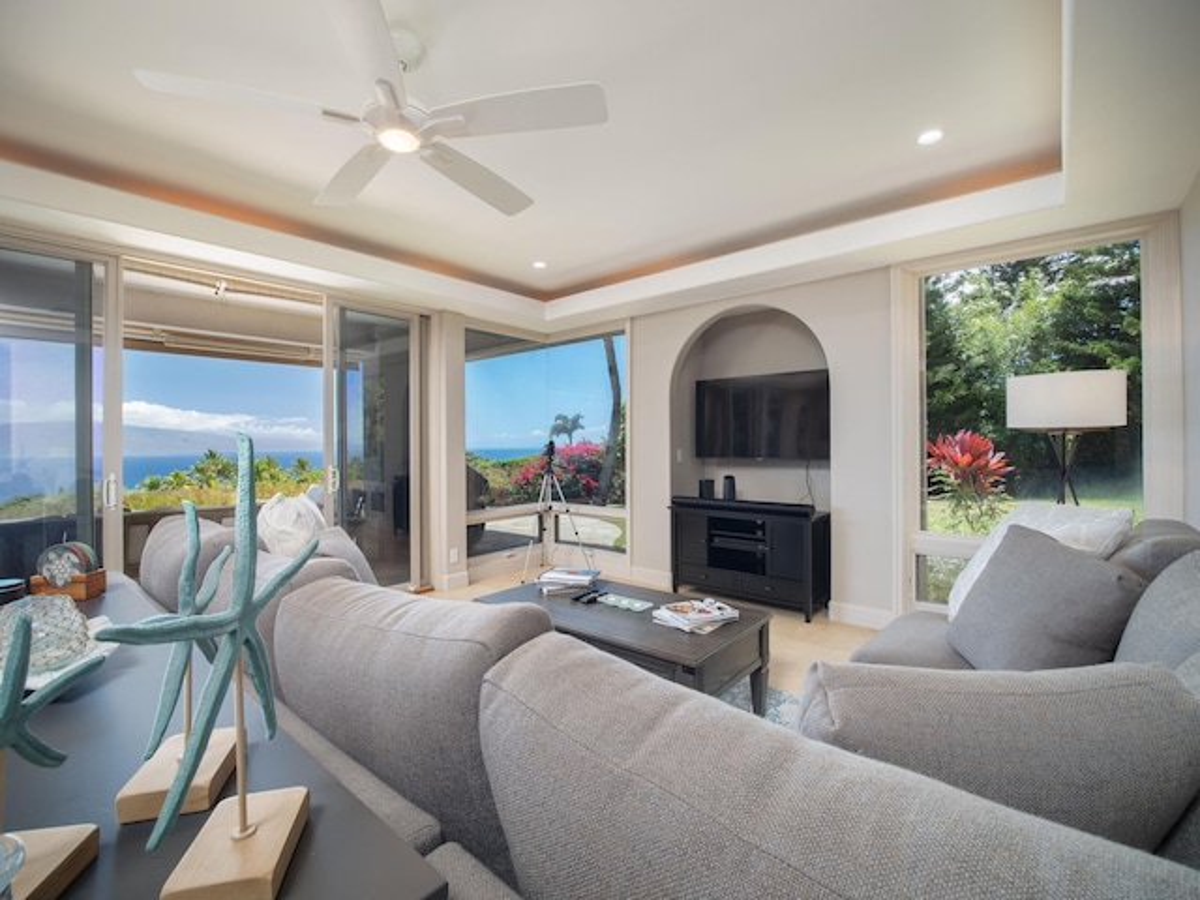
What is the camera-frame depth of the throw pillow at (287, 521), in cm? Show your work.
Edge pixels: (257, 525), (326, 525)
True span across the view ~ 31.2 cm
Apparent span = 326 - 257 = 69 px
Focal length ~ 530 px
Depth = focal length * true span / apparent span = 530 * 31.2 / 69 = 239.7 cm
